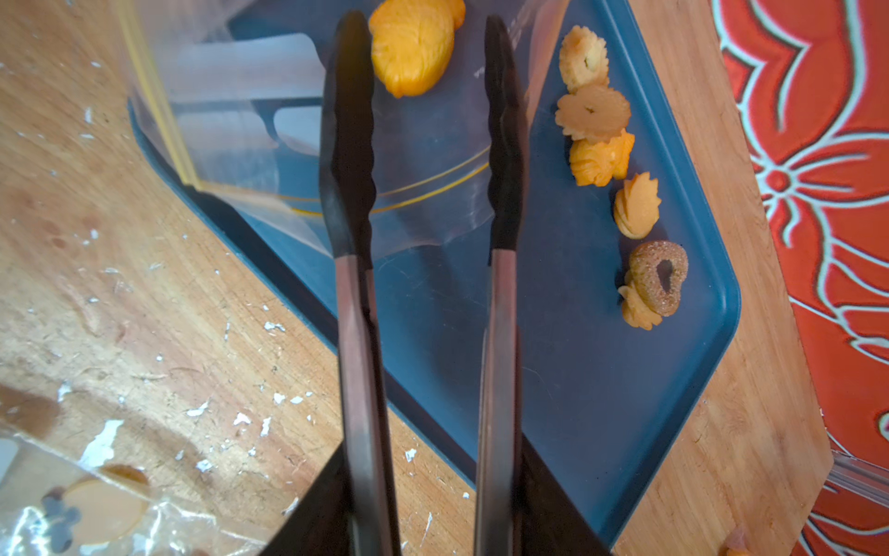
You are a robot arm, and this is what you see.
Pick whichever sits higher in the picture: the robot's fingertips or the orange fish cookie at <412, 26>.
the orange fish cookie at <412, 26>
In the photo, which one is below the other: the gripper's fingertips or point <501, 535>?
point <501, 535>
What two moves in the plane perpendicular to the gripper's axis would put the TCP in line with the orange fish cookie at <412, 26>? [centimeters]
left: 1.1, then up: 11.7
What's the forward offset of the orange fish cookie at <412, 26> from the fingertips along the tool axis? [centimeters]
10.6
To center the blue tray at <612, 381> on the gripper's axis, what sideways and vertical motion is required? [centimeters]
right: 13.5, then down: 8.9
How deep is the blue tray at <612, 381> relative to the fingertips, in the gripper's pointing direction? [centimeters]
11.7
